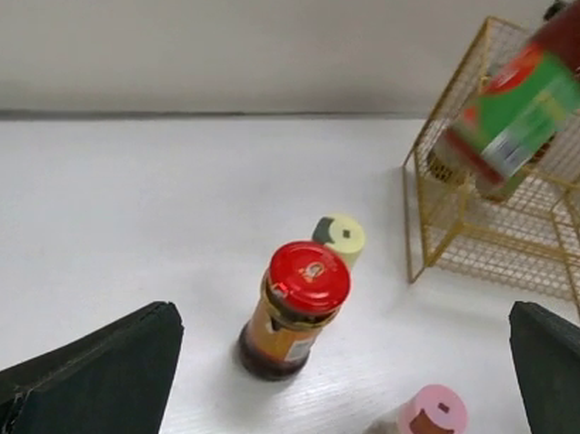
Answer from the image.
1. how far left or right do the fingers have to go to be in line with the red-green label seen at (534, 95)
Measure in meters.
Right: 0.101 m.
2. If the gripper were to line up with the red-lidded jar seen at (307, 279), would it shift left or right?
Left.
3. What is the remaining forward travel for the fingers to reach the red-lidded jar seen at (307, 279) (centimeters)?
16.6 cm.
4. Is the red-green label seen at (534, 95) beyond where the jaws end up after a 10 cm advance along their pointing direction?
Yes.
